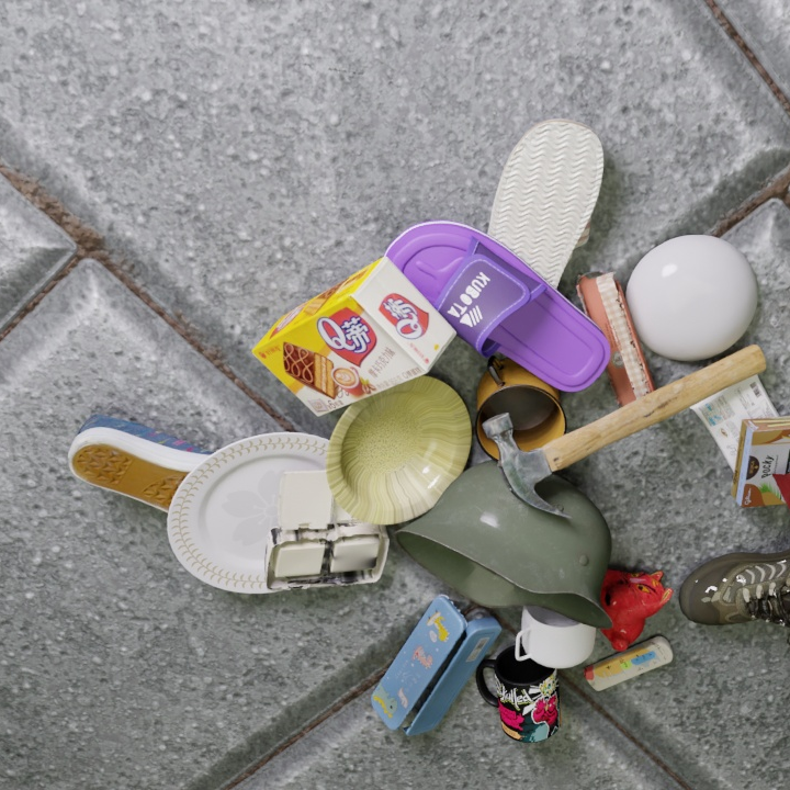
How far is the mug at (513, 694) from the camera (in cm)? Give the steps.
Edges: (513, 646), (513, 739)
Physical size parallel to the image plane ≈ 12.3 cm
Apparent size = 739 − 646 = 93 px
Focal length ≈ 1010 px
Depth = focal length × physical size ÷ apparent size = 1010 × 12.3 ÷ 93 = 133.6 cm
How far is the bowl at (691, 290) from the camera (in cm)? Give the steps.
Edges: (625, 298), (758, 298)
Physical size parallel to the image plane ≈ 14.8 cm
Apparent size = 758 − 625 = 133 px
Depth = focal length × physical size ÷ apparent size = 1010 × 14.8 ÷ 133 = 112.4 cm
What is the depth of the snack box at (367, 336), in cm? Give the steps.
Edges: (285, 385), (429, 301)
Physical size parallel to the image plane ≈ 17.5 cm
Apparent size = √((429 − 285)² + (385 − 301)²) = 167 px
Depth = focal length × physical size ÷ apparent size = 1010 × 17.5 ÷ 167 = 105.8 cm
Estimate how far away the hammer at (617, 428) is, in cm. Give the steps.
Edges: (486, 435), (765, 359)
Physical size parallel to the image plane ≈ 31.6 cm
Apparent size = √((765 − 486)² + (435 − 359)²) = 289 px
Depth = focal length × physical size ÷ apparent size = 1010 × 31.6 ÷ 289 = 110.4 cm
